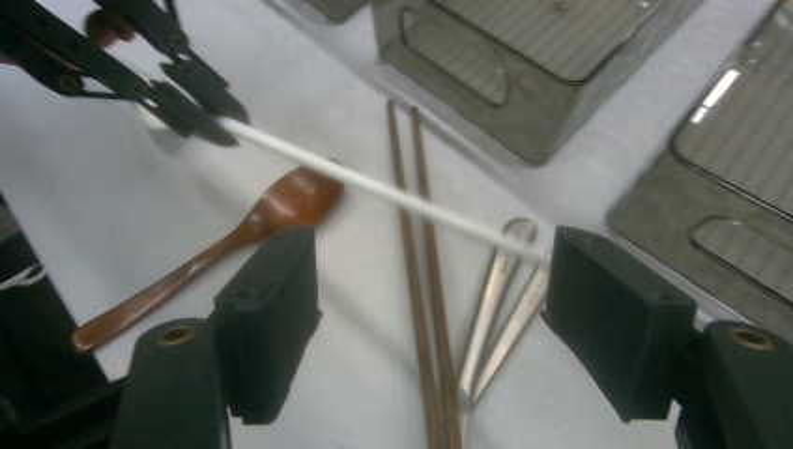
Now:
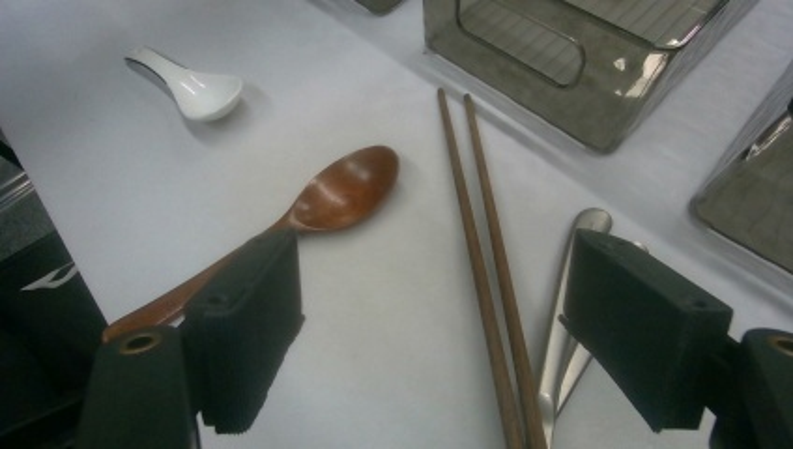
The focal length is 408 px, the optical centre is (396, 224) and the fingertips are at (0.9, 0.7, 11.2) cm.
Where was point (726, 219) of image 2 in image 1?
[636, 230]
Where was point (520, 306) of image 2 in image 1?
[448, 309]
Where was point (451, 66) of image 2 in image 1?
[401, 77]
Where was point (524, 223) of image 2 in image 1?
[458, 232]
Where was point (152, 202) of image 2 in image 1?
[117, 210]
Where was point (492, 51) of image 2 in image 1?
[435, 69]
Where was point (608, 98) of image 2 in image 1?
[534, 119]
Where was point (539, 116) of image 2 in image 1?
[479, 129]
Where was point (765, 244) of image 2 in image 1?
[666, 252]
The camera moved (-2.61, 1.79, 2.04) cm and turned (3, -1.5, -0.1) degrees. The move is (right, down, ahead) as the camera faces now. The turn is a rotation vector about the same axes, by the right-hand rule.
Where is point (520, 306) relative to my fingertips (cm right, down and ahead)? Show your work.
Match in image 1: (448, 309)
Lens distortion: small
Without the rotation = (448, 309) rotated by (-3, 1.5, 0.1) degrees = (459, 332)
Shift in x = 459 - 520 = -61 px
Pixels from centre = 459 - 396 = 63 px
Depth = (focal length × move right - pixels from centre × move ahead) / shift = (408 × (-2.61) - 63 × 2.04) / (-61) = (-1064.88 - 128.52) / (-61) = -1193.4 / (-61) = 19.6 cm
Right of the camera = (x - centre x) × depth / focal length = (520 - 396) × 19.6 / 408 = 6.0 cm
Down from the camera = (y - centre y) × depth / focal length = (306 - 224) × 19.6 / 408 = 3.9 cm
Offset = (right, down, depth) - fingertips = (6.0, 3.9, 19.6) - (0.9, 0.7, 11.2) = (5.1, 3.2, 8.4) cm
Is that point where the fingertips would close? no
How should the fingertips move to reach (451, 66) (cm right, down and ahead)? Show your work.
Match in image 1: (401, 77)
Lens distortion: small
Without the rotation = (401, 77) rotated by (-3, 1.5, 0.1) degrees = (412, 101)
Shift in x = 412 - 451 = -39 px
Pixels from centre = 412 - 396 = 16 px
Depth = (focal length × move right - pixels from centre × move ahead) / shift = (408 × (-2.61) - 16 × 2.04) / (-39) = (-1064.88 - 32.64) / (-39) = -1097.52 / (-39) = 28.1 cm
Right of the camera = (x - centre x) × depth / focal length = (451 - 396) × 28.1 / 408 = 3.8 cm
Down from the camera = (y - centre y) × depth / focal length = (66 - 224) × 28.1 / 408 = -10.9 cm
Offset = (right, down, depth) - fingertips = (3.8, -10.9, 28.1) - (0.9, 0.7, 11.2) = (2.9, -11.6, 16.9) cm
Is that point where the fingertips would close? no
